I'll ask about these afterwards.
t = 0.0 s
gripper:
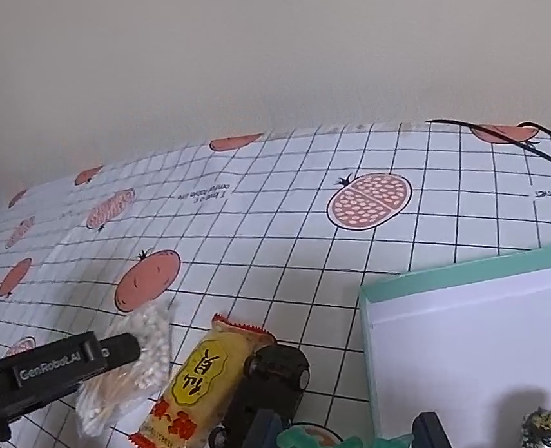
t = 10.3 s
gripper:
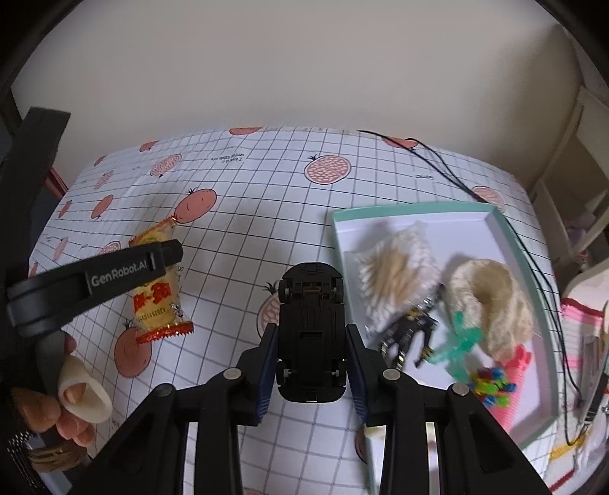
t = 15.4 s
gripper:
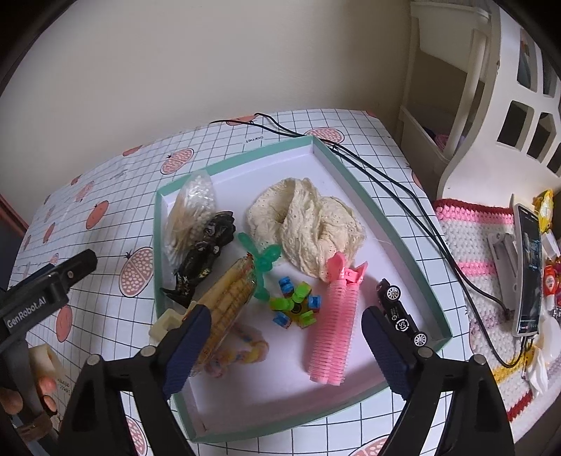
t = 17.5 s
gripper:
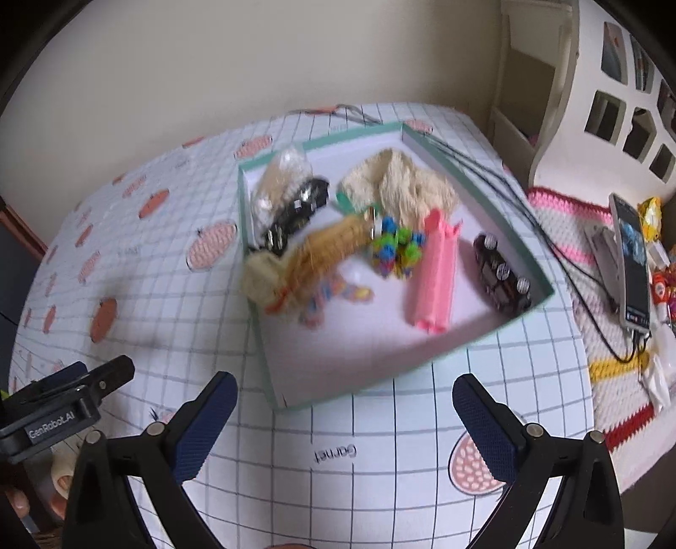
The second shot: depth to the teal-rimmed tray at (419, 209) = 24.4 cm.
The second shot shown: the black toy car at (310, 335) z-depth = 11.3 cm.
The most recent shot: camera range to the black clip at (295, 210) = 22.7 cm.
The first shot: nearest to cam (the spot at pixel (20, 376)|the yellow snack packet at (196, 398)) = The spot at pixel (20, 376).
